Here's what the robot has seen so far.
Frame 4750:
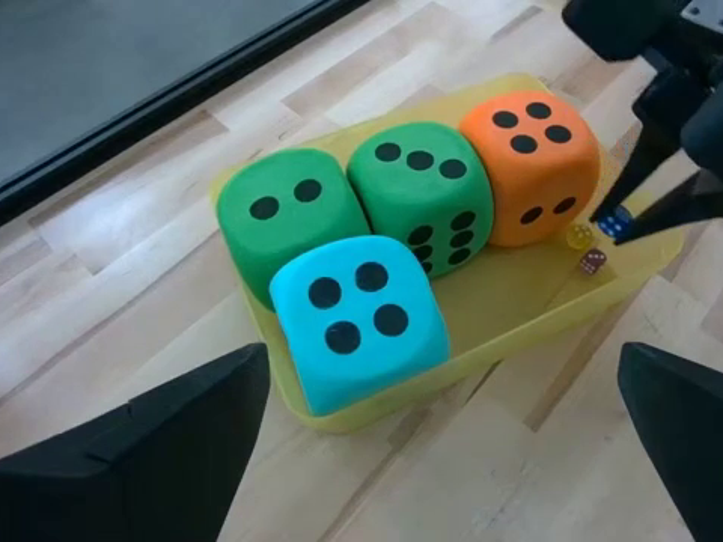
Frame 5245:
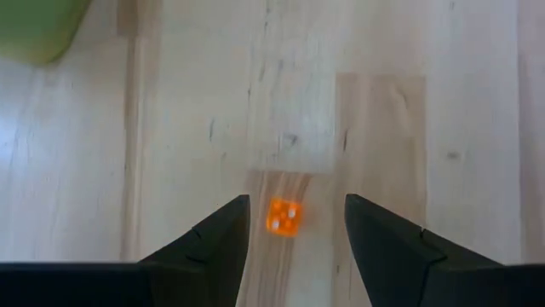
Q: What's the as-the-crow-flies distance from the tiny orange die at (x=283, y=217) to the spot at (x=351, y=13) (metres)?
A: Just about 0.104 m.
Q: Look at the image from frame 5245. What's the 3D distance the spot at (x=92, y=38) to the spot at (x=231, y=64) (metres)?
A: That's roughly 0.072 m.
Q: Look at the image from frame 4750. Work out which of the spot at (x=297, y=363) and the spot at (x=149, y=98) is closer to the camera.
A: The spot at (x=297, y=363), I think.
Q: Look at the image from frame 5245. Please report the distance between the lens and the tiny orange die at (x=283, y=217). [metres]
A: 0.123 m.
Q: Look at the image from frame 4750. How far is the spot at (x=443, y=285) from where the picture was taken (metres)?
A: 0.345 m from the camera.
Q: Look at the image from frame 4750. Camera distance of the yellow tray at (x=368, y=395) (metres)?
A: Maybe 0.239 m.
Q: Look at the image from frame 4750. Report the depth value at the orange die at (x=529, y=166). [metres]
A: Maybe 0.295 m.
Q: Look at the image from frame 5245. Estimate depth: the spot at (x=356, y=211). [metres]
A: 0.095 m.
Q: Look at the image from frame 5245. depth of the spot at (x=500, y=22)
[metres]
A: I'd estimate 0.134 m.
